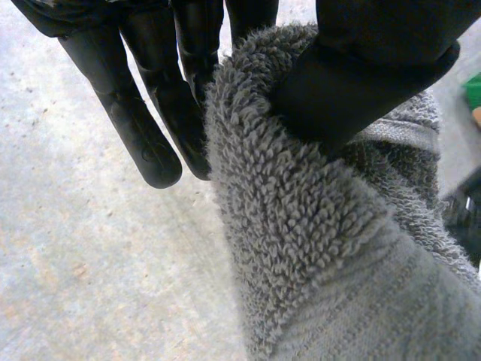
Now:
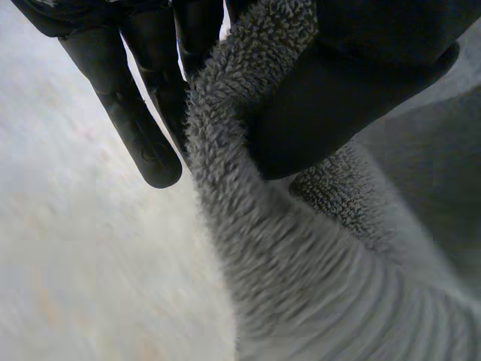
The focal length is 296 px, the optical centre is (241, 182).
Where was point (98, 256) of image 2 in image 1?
[31, 187]
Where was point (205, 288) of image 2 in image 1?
[118, 219]
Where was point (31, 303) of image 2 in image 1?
out of view
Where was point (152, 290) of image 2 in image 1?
[76, 217]
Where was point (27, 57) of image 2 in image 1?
out of view
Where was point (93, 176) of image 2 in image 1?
[28, 120]
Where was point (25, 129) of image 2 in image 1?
out of view
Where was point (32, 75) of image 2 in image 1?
out of view
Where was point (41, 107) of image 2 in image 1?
out of view
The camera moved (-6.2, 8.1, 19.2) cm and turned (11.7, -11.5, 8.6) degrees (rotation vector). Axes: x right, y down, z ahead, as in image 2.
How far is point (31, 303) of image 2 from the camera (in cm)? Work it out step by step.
In image 1: out of view, so can't triangulate
Depth ≈ 48.2 cm
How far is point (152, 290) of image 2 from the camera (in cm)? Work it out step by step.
In image 1: (76, 217)
Lens distortion: small
Without the rotation = (76, 217) rotated by (-11.7, 11.5, -8.6) degrees = (152, 295)
Shift in y = 295 - 290 = 5 px, too small to triangulate
Depth ≈ 50.8 cm
